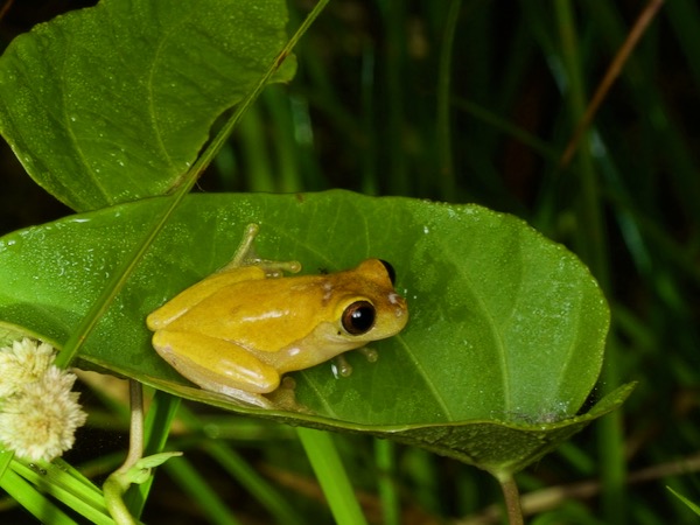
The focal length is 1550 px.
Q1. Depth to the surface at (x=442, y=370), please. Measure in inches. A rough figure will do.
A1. ~5 inches

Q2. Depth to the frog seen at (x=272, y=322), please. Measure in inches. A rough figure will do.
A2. ~6 inches

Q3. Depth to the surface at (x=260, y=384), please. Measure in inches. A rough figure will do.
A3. ~6 inches

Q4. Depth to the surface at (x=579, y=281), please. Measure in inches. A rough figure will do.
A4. ~5 inches

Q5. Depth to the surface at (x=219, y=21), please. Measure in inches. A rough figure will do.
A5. ~6 inches

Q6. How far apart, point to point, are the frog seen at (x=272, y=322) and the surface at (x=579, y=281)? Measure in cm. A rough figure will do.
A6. ~3 centimetres

